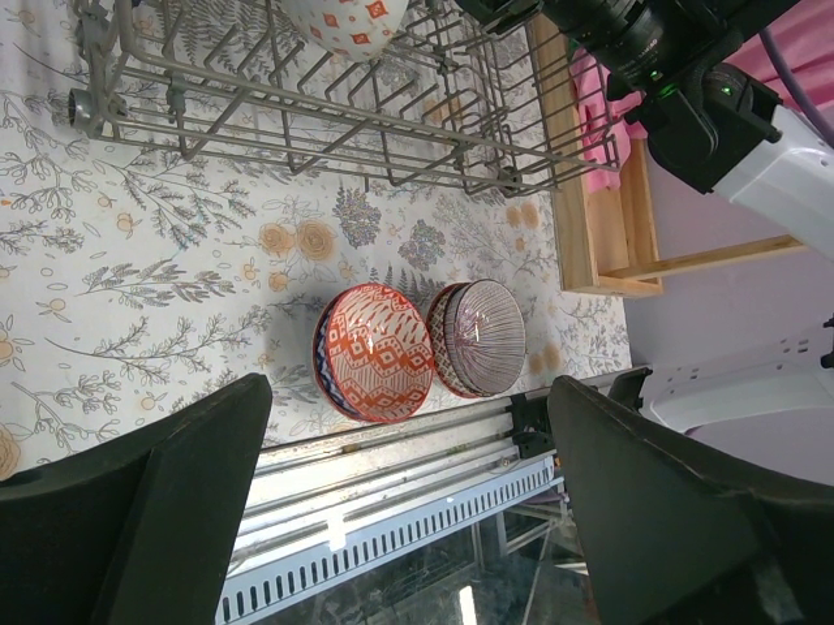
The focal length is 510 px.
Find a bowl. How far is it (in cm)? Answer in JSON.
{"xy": [378, 348], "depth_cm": 47.5}
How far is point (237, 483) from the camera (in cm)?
12.4
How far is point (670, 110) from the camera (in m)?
0.341
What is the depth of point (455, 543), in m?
0.546
